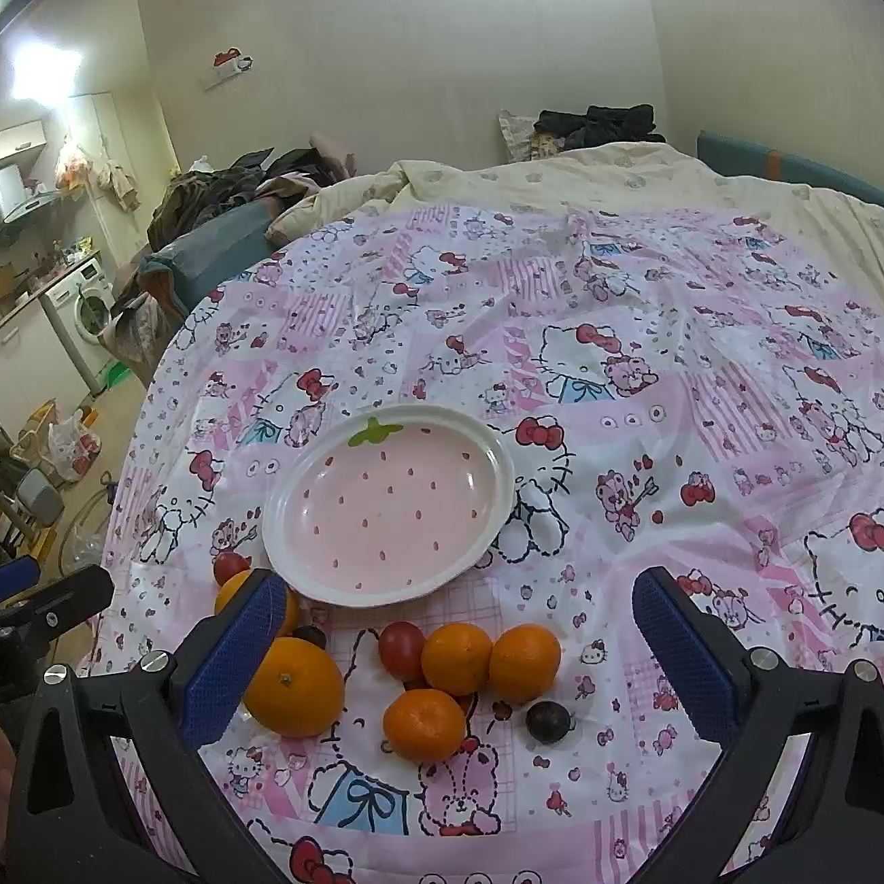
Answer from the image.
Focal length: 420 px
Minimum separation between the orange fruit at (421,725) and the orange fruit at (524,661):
0.021 meters
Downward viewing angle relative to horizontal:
45 degrees
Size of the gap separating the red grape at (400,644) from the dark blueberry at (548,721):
0.066 meters
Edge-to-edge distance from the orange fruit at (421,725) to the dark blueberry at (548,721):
0.032 meters
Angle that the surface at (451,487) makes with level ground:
7 degrees
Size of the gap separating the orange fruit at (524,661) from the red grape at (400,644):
0.042 meters
